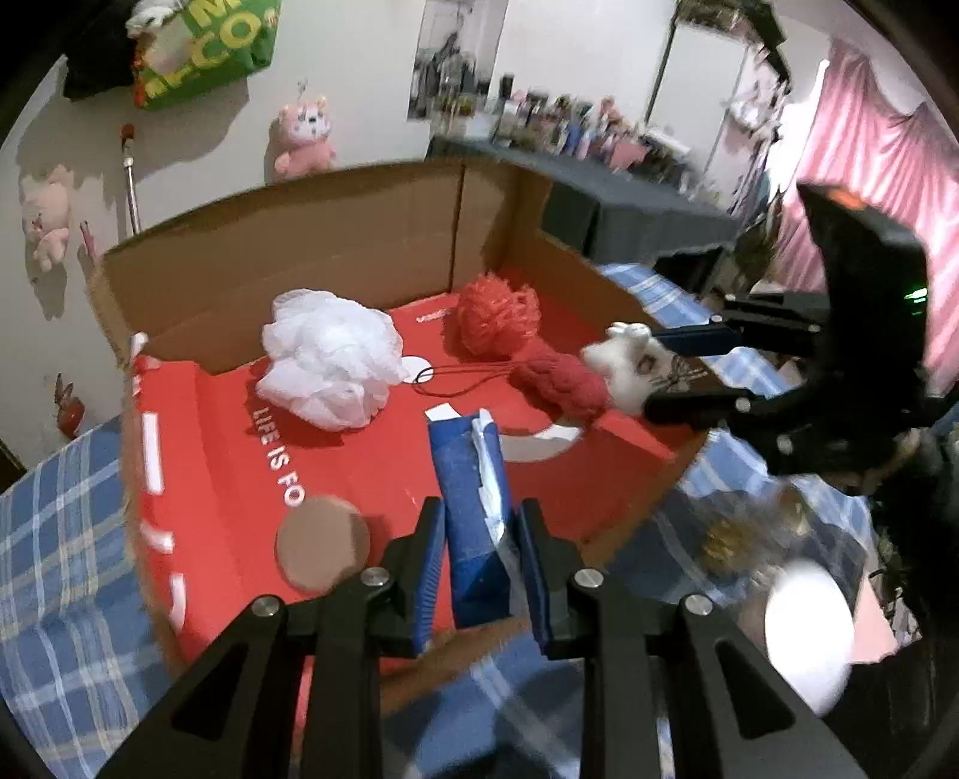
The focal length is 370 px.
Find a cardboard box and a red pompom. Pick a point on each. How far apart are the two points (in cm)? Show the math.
Cardboard box: pixel (384, 236), depth ≈ 26.4 cm
Red pompom: pixel (497, 320), depth ≈ 27.1 cm
Offset across the image ≈ 11.6 cm
Depth offset = 27.1 - 26.4 = 0.7 cm
Total distance = √(offset across the image² + depth offset²) = √(11.6² + 0.7²) = 11.6 cm
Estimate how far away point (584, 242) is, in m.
0.728
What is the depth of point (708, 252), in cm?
137.0
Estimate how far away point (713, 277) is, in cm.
147.5
